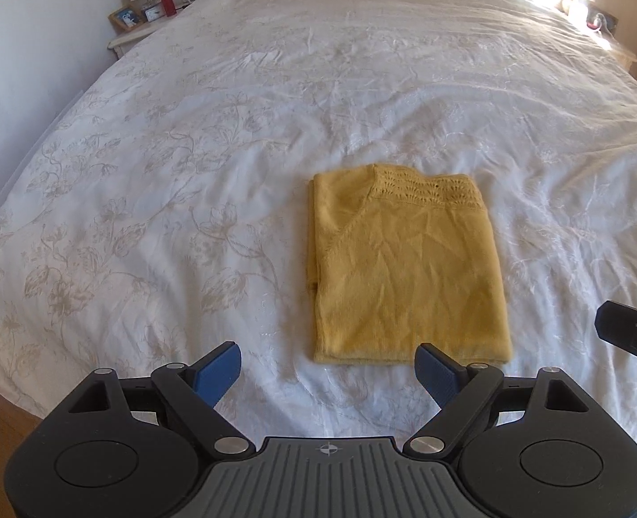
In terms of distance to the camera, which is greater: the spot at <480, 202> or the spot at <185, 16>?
spot at <185, 16>
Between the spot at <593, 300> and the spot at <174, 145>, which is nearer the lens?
spot at <593, 300>
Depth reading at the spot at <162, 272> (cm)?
37.1
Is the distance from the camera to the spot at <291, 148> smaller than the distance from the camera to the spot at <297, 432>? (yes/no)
no
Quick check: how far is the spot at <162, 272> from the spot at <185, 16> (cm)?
110.7
